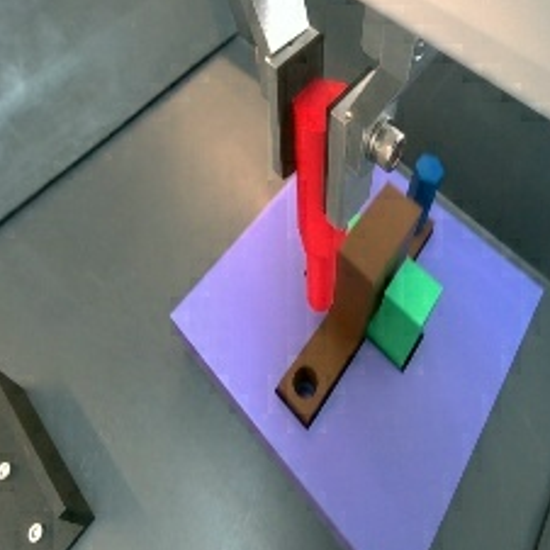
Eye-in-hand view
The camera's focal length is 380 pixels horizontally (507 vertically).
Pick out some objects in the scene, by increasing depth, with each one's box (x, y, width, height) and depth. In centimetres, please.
- brown block: [277, 185, 144, 243]; 25.3 cm
- green block: [367, 258, 76, 112]; 26.5 cm
- blue peg: [406, 153, 39, 81]; 29.6 cm
- brown block: [409, 219, 24, 41]; 33.8 cm

